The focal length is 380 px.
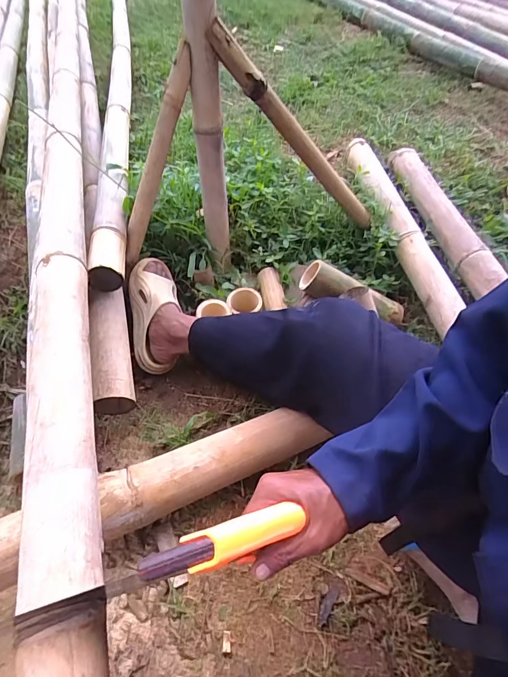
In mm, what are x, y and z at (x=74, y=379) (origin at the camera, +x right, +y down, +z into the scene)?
(-236, 54, 507)

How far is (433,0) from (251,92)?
1.425 meters

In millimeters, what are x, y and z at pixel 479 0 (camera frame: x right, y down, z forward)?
(921, -1381, 1572)

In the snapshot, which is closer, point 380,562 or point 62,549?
point 62,549

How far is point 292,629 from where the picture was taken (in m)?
0.585

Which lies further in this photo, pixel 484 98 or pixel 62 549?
pixel 484 98

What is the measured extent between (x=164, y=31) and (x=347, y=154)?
1.296 m

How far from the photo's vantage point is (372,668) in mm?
544

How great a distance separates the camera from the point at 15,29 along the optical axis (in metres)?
1.748

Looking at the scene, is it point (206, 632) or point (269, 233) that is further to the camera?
point (269, 233)

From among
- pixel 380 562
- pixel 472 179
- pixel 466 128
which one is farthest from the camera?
pixel 466 128

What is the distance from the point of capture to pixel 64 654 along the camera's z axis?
33.3cm

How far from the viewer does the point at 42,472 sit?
1.382ft

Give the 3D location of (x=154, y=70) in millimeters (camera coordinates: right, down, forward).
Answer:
(-386, -1041, 1498)

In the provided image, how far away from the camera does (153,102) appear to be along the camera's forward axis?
1.387m

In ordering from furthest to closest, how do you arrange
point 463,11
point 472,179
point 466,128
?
point 463,11
point 466,128
point 472,179

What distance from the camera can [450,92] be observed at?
1.351m

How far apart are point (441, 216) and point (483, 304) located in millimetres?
700

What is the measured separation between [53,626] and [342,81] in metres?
1.712

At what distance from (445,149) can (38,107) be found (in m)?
1.318

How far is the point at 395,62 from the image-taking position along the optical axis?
145.3 cm

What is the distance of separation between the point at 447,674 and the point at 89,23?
2.574 meters

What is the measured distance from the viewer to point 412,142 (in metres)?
1.218
